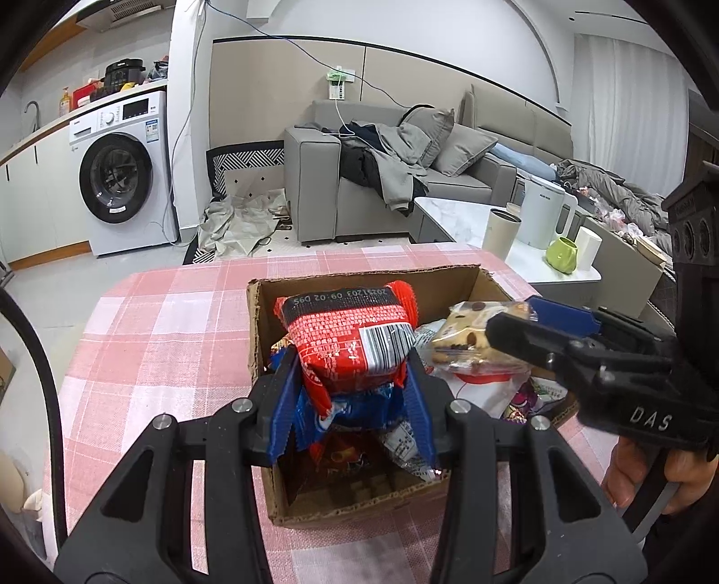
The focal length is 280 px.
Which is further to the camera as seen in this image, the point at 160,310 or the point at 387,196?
the point at 387,196

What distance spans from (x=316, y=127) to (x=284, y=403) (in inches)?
83.94

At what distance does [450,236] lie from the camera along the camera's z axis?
990 millimetres

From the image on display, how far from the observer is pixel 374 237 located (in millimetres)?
1761

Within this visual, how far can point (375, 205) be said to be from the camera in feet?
5.361

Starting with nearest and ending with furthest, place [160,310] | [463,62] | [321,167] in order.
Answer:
[160,310]
[321,167]
[463,62]

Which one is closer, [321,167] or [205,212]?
[321,167]

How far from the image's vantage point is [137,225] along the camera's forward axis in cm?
143.5

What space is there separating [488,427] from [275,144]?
2.328 m

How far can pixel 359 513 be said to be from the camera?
3.93 inches

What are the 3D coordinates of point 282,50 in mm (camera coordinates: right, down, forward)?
(-507, -1767, 1492)

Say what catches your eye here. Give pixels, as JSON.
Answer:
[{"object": "box", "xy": [256, 337]}]

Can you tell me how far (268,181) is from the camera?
83.91 inches

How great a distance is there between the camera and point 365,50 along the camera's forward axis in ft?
5.302

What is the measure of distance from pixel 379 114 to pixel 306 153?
88.9 cm

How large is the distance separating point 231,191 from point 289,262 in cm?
200.1

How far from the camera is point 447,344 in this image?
0.511 feet

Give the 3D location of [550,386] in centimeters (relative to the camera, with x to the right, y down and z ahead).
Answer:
(15.9, 8.1, 16.6)
